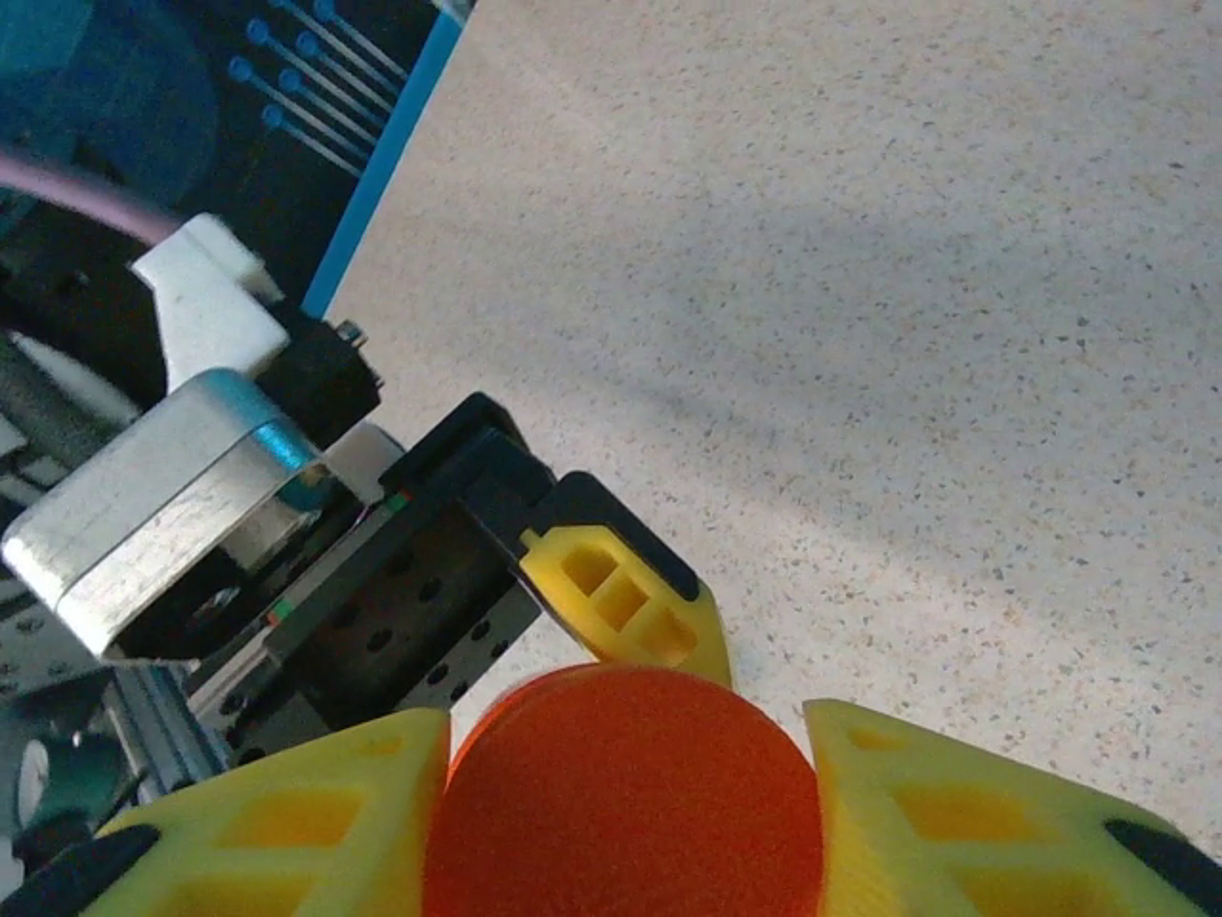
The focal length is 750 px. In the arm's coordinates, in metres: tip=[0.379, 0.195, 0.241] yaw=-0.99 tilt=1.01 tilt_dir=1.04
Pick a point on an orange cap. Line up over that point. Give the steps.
Orange cap: at (617, 791)
Where the gripper would land: (624, 743)
Gap right in the picture ≈ 0.004 m
Gap up in the picture ≈ -0.006 m
Picture right, in the arm's axes = (cos(yaw), sin(yaw)) = (cos(-0.99), sin(-0.99)) = (0.549, -0.836)
Picture up, in the arm's axes = (-sin(yaw), cos(yaw)) = (0.836, 0.549)
Move = gap right · picture right + gap up · picture up = 0.004 · (0.549, -0.836) + (-0.006) · (0.836, 0.549) = (-0.003, -0.007) m
New position = tip + move = (0.379, 0.195) + (-0.003, -0.007) = (0.376, 0.188) m
Length of the move = √((-0.003)² + (-0.007)²) = 0.008 m
Lined up to begin with (within 0.02 m)? 0.008 < 0.02, so yes
